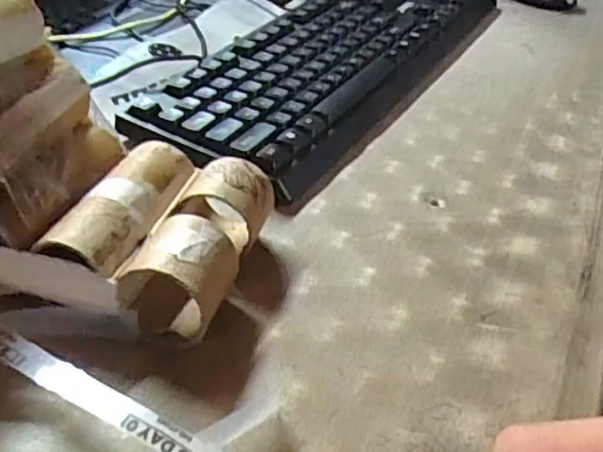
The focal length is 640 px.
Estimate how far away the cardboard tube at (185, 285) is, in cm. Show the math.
Opposite edges: (210, 219), (145, 332)
True span ≈ 5.8 cm
Apparent span = √((210 - 145)² + (332 - 219)²) = 130 px
Depth = focal length · true span / apparent span = 640 · 5.8 / 130 = 28.6 cm
